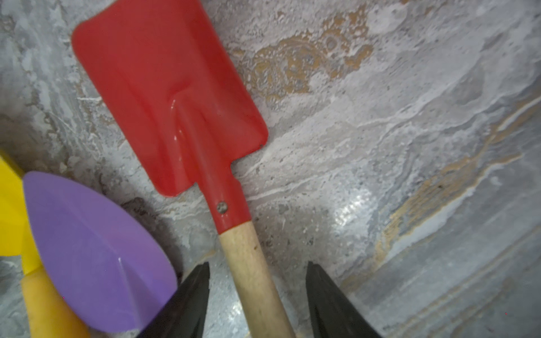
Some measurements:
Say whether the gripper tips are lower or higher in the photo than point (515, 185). In the photo, the gripper tips appear lower than point (515, 185).
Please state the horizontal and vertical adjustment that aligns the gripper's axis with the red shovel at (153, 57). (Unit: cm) Aligning the claw with the red shovel at (153, 57) in the tool frame takes 5.3 cm to the left and 9.1 cm up.
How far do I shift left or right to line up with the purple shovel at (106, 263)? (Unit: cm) To line the gripper up with the purple shovel at (106, 263), it needs to move 9.2 cm to the left.
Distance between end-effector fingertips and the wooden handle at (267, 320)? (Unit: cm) The straight-line distance between the gripper tips and the wooden handle at (267, 320) is 2.0 cm.
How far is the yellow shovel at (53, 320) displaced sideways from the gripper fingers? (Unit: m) The lateral move that lines the hand up with the yellow shovel at (53, 320) is 0.122 m to the left.
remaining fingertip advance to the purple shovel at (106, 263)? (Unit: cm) Along where the gripper points, the separation between its tips and the purple shovel at (106, 263) is 1.3 cm.
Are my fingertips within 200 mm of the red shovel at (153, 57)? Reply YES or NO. YES
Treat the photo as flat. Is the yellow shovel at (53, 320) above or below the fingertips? In the photo, the yellow shovel at (53, 320) is below the fingertips.
